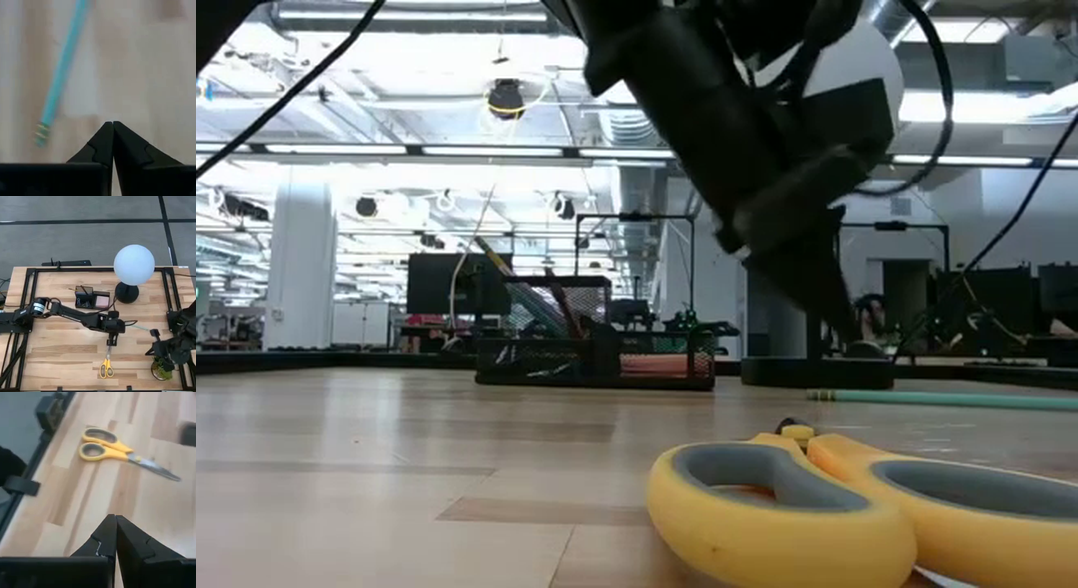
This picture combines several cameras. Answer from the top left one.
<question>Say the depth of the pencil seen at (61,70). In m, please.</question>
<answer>Estimated at 0.166 meters.</answer>
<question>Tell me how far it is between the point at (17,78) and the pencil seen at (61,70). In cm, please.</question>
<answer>It comes to 4.6 centimeters.</answer>
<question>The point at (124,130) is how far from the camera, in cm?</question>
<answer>Close to 9.0 centimeters.</answer>
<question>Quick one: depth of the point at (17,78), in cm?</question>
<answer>17.3 centimeters or so.</answer>
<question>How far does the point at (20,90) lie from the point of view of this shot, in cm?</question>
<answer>The point at (20,90) sits about 17.0 centimeters away.</answer>
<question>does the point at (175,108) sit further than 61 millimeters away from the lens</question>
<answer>yep</answer>
